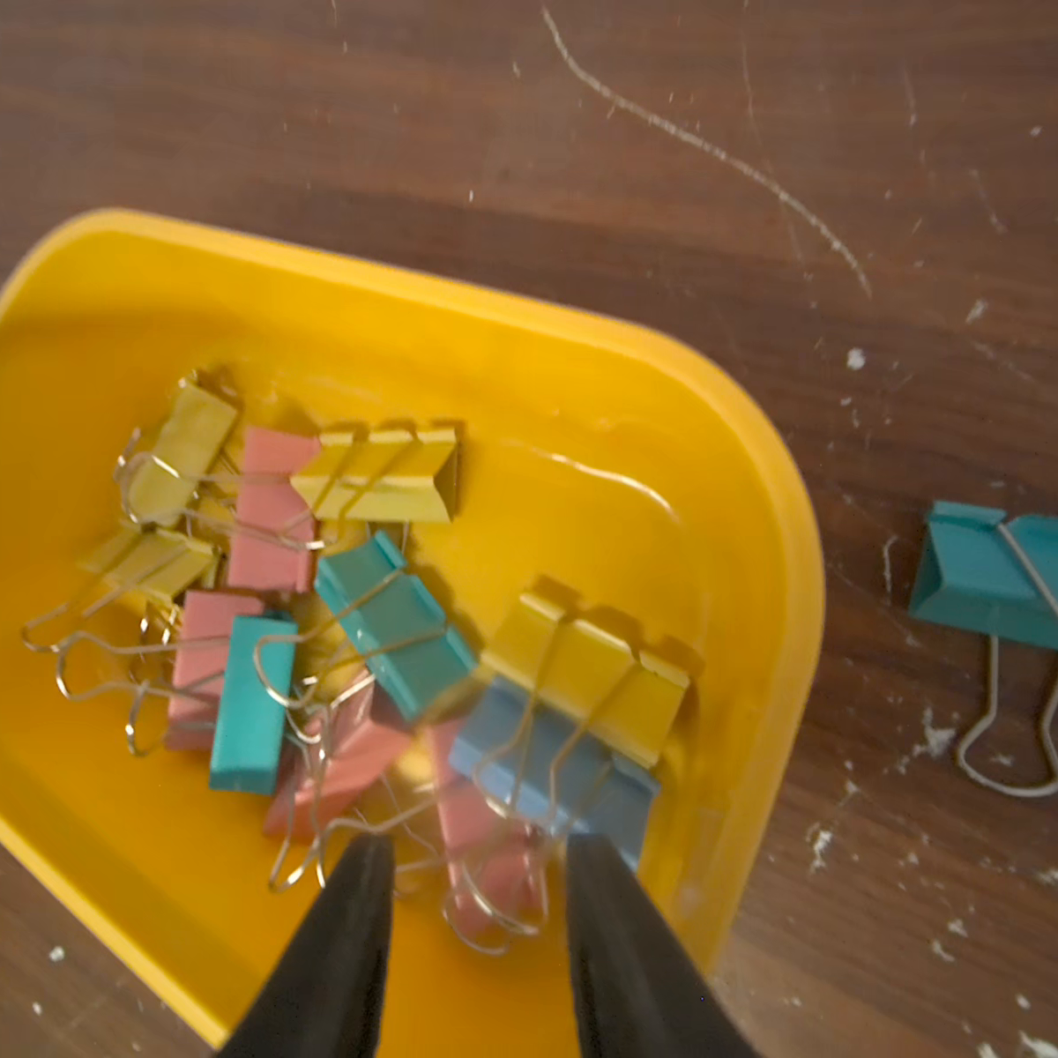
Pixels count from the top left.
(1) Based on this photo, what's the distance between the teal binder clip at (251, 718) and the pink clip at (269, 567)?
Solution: 4.7 cm
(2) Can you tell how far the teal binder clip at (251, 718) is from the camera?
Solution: 18.9 cm
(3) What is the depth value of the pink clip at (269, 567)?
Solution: 20.5 cm
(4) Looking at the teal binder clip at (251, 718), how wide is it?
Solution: 2.0 cm
